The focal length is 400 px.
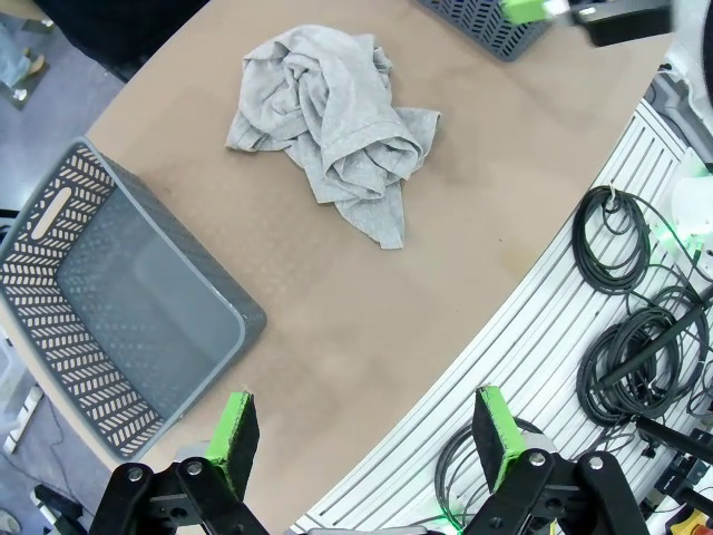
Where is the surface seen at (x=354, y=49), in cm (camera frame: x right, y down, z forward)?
(0.0, -25.1, 41.5)

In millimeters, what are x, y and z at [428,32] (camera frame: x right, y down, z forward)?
(101, -323, 479)

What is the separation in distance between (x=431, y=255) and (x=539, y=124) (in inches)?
9.21

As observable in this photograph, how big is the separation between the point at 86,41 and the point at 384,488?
92.8cm

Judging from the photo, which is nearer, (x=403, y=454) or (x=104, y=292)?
(x=104, y=292)

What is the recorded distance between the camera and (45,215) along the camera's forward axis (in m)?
0.397

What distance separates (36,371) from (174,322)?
11.23 inches

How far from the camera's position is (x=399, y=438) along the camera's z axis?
1.957ft

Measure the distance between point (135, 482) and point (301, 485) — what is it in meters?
0.432

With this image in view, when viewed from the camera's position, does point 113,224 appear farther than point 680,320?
No

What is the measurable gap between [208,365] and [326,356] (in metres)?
0.146

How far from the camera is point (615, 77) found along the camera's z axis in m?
0.470

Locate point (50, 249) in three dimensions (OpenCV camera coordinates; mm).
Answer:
(-410, -27, 432)

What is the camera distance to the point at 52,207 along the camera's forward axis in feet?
1.330

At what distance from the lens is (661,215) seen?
55.3cm

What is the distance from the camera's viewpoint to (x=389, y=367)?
1.508ft

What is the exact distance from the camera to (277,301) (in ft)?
1.531

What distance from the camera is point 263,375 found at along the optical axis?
1.518 ft

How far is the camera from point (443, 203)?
468mm

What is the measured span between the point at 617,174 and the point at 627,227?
0.323 feet
